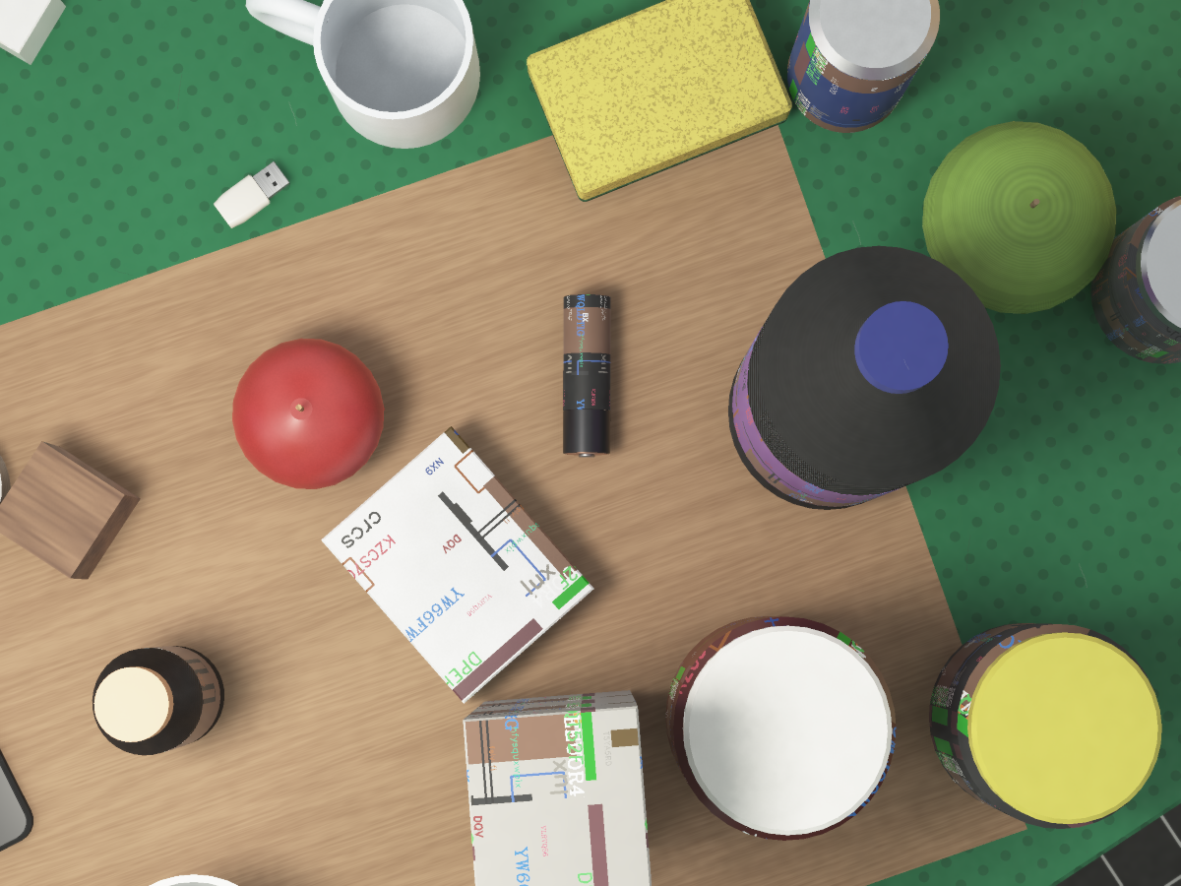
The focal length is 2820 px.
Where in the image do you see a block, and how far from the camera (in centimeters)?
[64, 511], 121.1 centimeters

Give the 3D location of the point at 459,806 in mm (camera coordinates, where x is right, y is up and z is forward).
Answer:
(-58, -161, 1246)

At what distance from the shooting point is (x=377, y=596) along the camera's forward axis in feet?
4.011

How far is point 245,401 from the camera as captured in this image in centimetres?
120.6

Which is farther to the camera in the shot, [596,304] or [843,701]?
[596,304]

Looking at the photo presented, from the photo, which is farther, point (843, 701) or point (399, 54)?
point (399, 54)

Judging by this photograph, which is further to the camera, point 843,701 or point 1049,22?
point 1049,22

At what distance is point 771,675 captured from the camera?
1106 mm

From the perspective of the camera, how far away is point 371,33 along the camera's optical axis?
1.263 meters

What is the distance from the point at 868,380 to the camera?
959mm

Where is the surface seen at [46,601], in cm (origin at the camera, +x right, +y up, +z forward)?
(-24.2, -7.1, 125.1)

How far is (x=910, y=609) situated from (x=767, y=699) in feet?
0.541

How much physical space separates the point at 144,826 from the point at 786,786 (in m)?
0.311

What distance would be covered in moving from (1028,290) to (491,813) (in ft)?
1.123

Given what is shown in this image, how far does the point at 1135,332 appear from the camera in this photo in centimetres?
120.2

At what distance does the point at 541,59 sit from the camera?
4.050 ft

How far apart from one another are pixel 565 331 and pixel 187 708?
0.778 ft

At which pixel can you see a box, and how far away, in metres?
(557, 791), 1.034 metres

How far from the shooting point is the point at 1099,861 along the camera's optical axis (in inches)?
81.20
